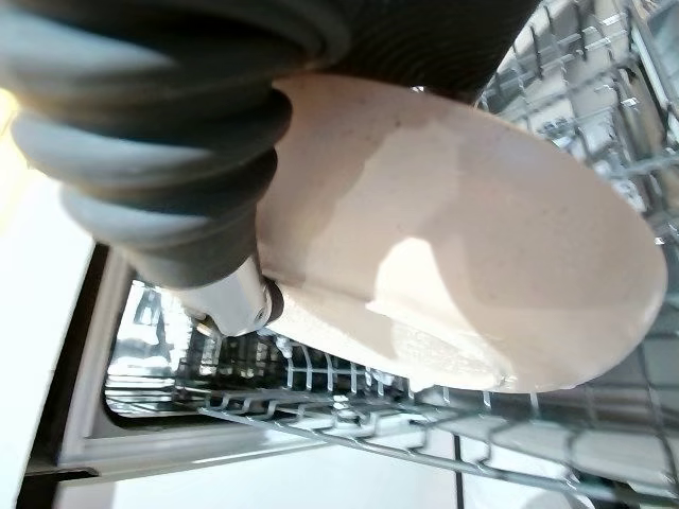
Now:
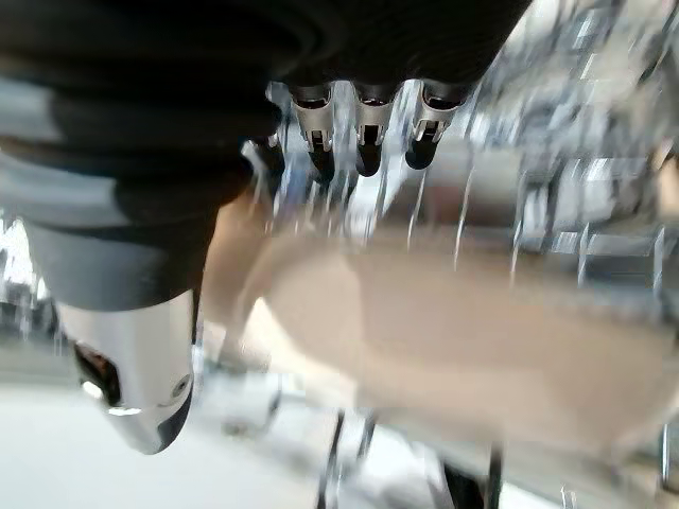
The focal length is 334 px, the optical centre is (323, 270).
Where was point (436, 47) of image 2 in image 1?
on the gripper
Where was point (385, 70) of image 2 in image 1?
on the gripper
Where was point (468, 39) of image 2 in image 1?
on the gripper
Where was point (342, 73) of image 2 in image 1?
on the gripper
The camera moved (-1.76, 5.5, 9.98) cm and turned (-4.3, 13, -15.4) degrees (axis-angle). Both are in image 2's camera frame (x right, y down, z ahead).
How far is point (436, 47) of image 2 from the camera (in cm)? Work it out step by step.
In image 1: it moves with the camera, so can't triangulate
Estimated depth ≈ 7.0 cm
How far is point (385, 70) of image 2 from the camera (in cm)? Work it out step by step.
In image 1: it moves with the camera, so can't triangulate
Estimated depth ≈ 7.5 cm
